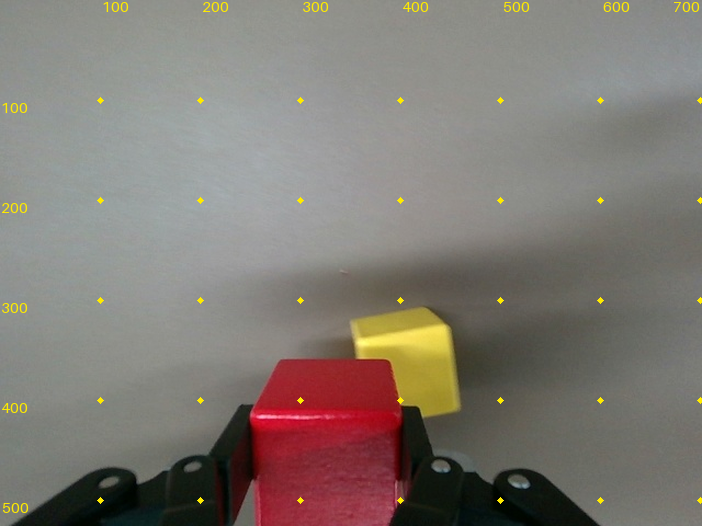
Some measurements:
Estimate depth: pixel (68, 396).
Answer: 26.3 cm
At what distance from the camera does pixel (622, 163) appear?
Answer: 27.2 cm
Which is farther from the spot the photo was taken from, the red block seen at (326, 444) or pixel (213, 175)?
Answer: pixel (213, 175)
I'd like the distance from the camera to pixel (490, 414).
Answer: 28.3 cm
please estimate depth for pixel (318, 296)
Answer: 26.7 cm
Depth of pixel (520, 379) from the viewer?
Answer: 28.3 cm
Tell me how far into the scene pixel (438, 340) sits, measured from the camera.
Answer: 23.4 cm
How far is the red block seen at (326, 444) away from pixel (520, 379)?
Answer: 19.0 cm
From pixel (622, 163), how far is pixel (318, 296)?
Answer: 21.3 cm
